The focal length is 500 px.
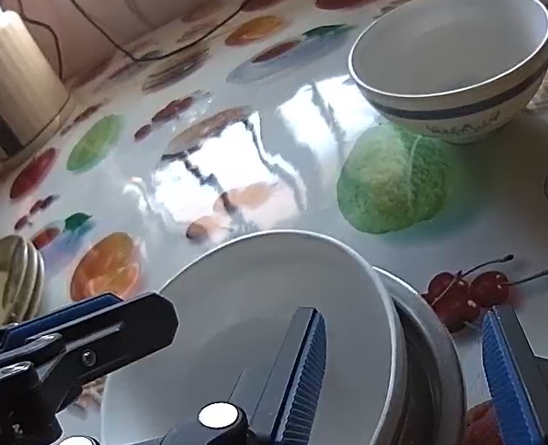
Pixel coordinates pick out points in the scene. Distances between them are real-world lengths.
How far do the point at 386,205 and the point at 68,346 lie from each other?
18.0 centimetres

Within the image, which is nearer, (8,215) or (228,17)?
(8,215)

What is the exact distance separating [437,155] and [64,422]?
28.0cm

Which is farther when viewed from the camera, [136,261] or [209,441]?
[136,261]

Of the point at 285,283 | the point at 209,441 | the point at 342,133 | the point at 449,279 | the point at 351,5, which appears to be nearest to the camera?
the point at 209,441

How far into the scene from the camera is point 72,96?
2.354 ft

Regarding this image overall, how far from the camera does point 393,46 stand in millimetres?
273

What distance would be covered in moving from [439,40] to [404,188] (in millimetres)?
94

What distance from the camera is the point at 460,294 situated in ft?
0.667

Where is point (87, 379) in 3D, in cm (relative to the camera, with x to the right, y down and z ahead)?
(-6.0, 4.8, 14.2)

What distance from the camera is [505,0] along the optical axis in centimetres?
24.0

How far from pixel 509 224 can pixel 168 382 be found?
165 mm

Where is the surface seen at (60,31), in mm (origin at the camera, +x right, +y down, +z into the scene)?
(-387, -312, 755)

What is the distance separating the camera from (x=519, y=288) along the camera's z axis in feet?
0.620

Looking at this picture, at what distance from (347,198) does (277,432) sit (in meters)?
0.209

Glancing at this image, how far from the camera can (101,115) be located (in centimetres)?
57.9

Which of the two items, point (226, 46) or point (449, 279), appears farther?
point (226, 46)

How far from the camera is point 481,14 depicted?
0.252 m

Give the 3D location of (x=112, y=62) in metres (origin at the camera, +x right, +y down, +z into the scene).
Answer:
(-0.268, -0.244, 0.732)

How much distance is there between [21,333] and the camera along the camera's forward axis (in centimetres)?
16.7

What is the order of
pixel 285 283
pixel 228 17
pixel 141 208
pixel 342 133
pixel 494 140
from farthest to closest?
pixel 228 17 > pixel 141 208 > pixel 342 133 > pixel 494 140 > pixel 285 283

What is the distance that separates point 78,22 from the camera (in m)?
0.746

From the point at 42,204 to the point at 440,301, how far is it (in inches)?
17.12
